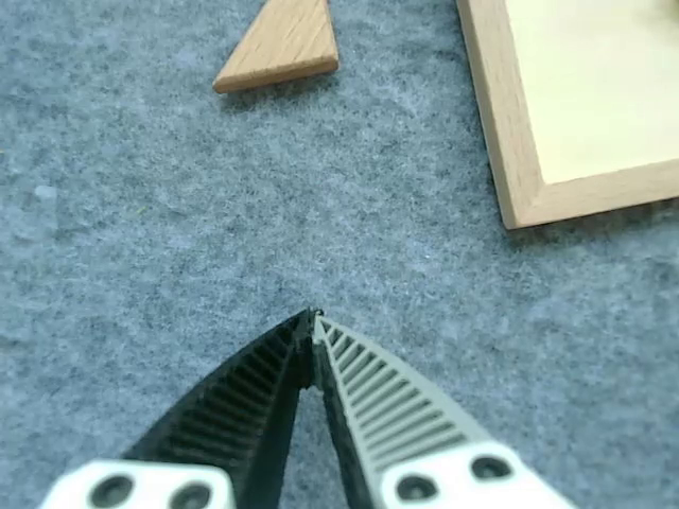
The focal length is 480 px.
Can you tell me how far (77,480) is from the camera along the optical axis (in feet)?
0.23

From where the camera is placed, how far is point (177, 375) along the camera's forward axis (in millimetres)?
132

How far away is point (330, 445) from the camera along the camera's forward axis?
0.13 metres

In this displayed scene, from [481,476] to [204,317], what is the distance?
0.09 meters

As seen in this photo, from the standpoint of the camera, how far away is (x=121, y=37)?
0.14 meters

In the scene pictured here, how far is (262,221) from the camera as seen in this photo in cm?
13.3

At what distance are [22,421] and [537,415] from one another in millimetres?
141

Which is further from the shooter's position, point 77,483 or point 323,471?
point 323,471

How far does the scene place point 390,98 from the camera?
0.14 m

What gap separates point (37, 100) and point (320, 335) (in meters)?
0.10

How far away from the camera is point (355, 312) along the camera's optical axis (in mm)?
132

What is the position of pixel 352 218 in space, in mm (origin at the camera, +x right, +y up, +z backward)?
(4, 10, -133)

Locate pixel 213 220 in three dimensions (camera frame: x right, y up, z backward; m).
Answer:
(-0.035, 0.010, -0.133)

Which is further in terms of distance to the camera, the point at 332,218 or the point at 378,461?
the point at 332,218

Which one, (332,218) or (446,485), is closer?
(446,485)

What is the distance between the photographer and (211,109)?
0.13 metres

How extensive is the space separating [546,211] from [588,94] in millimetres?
37

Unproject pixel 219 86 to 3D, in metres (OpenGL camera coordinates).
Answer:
(-0.032, 0.045, -0.128)

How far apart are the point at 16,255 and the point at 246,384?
8.3 centimetres

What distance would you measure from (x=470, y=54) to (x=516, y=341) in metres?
0.08

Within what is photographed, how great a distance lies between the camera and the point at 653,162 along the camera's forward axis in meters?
0.13
